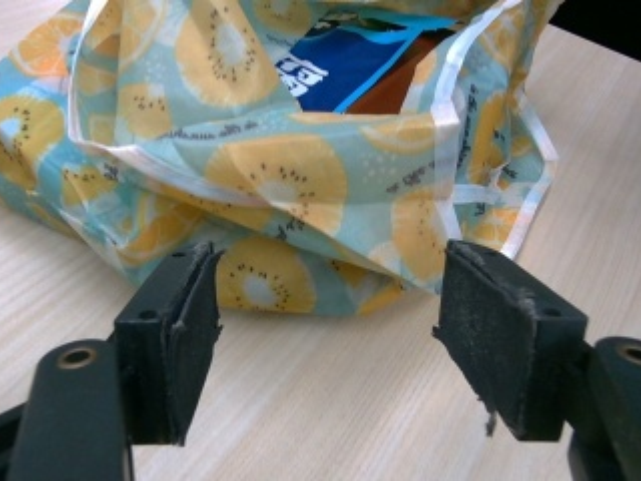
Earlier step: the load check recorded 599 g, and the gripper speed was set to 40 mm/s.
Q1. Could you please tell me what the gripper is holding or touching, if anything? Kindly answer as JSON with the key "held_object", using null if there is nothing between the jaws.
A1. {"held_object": null}

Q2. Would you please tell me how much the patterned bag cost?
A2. I'm sorry, but the price of the bag can't be told from this photo.

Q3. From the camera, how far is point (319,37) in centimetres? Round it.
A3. 28

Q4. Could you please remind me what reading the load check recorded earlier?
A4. The load check recorded 599 g.

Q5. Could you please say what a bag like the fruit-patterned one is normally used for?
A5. Carrying and storing items

